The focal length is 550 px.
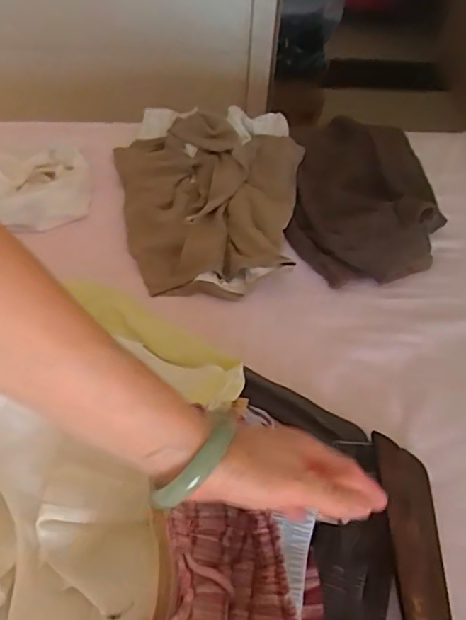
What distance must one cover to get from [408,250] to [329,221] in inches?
4.23

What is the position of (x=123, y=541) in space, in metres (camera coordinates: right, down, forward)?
(-0.084, 0.178, 0.424)

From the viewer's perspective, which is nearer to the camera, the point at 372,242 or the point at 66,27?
the point at 372,242

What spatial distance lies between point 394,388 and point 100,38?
109.7cm

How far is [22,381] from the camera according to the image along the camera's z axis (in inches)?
11.03

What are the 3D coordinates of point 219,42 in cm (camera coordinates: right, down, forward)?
(-3.1, -60.9, 124.6)

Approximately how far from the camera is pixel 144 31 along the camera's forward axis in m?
1.240

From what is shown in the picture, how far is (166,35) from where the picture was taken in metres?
1.240

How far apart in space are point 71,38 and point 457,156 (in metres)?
0.924

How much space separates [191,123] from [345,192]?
0.889 feet

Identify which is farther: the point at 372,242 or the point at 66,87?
the point at 66,87

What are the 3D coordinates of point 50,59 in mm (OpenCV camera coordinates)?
(-440, -604, 1316)

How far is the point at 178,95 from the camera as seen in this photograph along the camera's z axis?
132.6 centimetres

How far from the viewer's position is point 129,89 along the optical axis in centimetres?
132.7

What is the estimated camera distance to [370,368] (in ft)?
2.023

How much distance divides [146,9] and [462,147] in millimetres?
748

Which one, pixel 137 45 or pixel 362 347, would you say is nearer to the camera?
pixel 362 347

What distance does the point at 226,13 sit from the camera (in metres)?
1.196

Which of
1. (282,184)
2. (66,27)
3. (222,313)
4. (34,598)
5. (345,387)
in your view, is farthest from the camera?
(66,27)

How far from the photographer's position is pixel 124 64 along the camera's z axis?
1.298 metres

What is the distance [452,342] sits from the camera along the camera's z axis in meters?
0.647

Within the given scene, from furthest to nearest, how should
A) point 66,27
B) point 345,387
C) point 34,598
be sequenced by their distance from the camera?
point 66,27, point 345,387, point 34,598

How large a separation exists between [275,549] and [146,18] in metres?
1.175
